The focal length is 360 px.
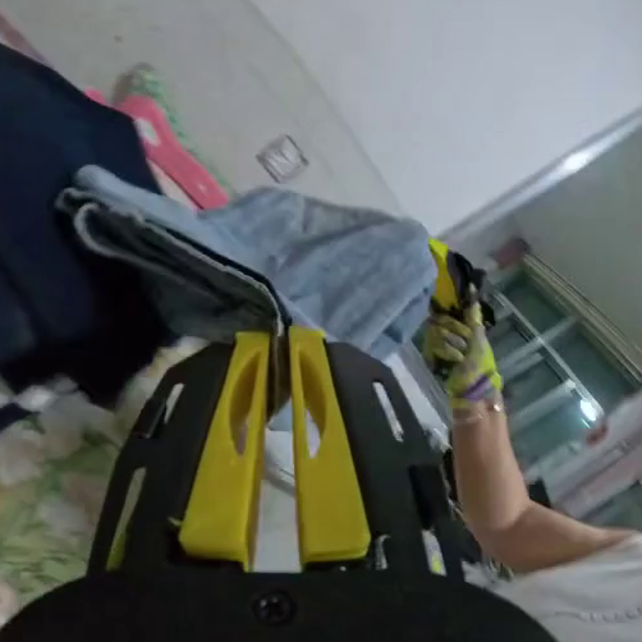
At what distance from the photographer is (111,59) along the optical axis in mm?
642

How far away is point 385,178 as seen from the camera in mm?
950

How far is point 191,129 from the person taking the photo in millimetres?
787

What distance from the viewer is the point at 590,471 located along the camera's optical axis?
98.81 inches

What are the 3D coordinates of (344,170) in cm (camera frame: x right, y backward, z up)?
(6.8, -92.2, 40.3)

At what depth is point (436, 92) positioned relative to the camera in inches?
32.56

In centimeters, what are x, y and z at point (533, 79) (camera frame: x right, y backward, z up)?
(63.5, -81.7, 70.2)

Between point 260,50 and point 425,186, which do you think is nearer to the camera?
point 260,50

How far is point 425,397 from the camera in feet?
4.859

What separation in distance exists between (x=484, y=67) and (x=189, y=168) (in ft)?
2.711

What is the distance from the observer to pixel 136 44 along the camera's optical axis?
63.7 cm

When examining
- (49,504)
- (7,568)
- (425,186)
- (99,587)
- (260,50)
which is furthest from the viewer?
(425,186)

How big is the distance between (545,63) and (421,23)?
1.354 feet

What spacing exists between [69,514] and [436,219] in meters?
1.096

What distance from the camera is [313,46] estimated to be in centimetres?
72.5

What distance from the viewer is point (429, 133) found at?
35.14 inches

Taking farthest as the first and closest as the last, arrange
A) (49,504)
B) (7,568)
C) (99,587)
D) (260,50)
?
(260,50) > (49,504) > (7,568) > (99,587)

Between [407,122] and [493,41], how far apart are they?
35.5cm

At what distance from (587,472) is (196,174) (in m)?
3.583

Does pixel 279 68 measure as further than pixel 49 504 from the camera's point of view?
Yes

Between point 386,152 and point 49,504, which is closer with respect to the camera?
point 49,504

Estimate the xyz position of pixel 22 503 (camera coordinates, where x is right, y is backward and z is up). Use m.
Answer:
(-0.249, -0.212, -0.153)

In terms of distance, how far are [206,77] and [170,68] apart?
3.62 inches
